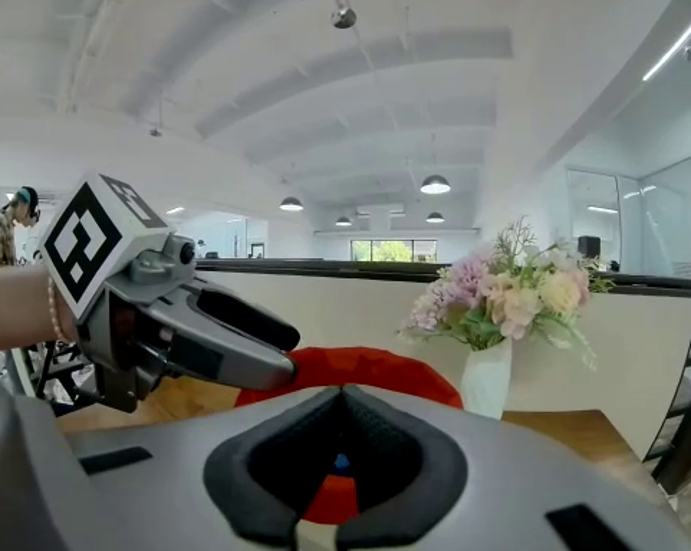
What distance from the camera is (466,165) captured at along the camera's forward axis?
4.23 m

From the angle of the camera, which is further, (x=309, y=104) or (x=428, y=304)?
(x=309, y=104)

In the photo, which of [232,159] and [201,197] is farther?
[232,159]

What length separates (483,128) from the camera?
310.0 cm

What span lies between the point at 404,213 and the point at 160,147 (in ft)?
19.13

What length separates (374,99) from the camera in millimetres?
2926

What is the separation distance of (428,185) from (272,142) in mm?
3247

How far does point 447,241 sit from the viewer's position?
5.39m

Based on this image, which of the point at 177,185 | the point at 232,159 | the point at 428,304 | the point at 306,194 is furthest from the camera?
the point at 306,194

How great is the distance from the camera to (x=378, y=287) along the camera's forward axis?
43.6cm

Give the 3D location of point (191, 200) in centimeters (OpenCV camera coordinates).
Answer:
(-316.0, -156.7, 381.0)

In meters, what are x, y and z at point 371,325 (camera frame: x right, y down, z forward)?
(0.054, 0.104, 0.444)

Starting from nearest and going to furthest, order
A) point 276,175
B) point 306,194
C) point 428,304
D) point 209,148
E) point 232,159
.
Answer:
point 428,304
point 209,148
point 232,159
point 276,175
point 306,194

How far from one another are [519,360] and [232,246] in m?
5.92

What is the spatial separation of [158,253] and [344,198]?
6311 mm

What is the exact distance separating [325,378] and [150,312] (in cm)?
19.1

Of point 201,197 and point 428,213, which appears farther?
point 428,213

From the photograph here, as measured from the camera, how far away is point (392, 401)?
0.09 m

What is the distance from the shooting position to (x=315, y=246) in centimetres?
624.1

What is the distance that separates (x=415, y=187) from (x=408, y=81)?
3.09 metres

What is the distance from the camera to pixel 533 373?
314mm

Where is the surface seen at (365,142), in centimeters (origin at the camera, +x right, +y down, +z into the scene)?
(40.6, -269.2, 400.2)

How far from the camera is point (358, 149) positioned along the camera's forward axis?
423.3 cm
